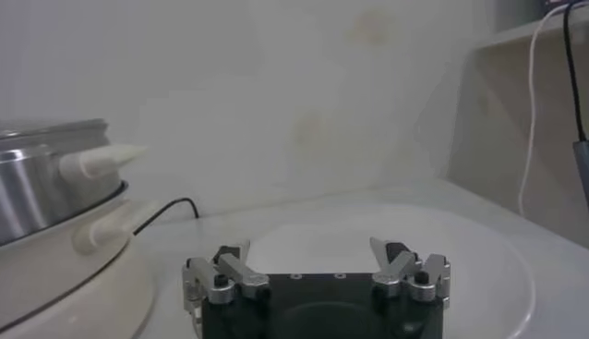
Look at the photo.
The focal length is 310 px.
Question: how far is the spot at pixel x=362, y=65 from the spot at pixel x=574, y=196 in real life
[cm] Answer in a sentence.
Answer: My estimate is 44.4 cm.

Question: Give the 3D distance separating the spot at pixel x=532, y=260 and the spot at pixel x=447, y=103. [cm] Answer in a sentence.
Answer: They're about 37.4 cm apart.

Question: How far into the scene is the spot at pixel x=63, y=77, counting from the camera (cm)? Tell me briefly.
Answer: Roughly 57.2 cm.

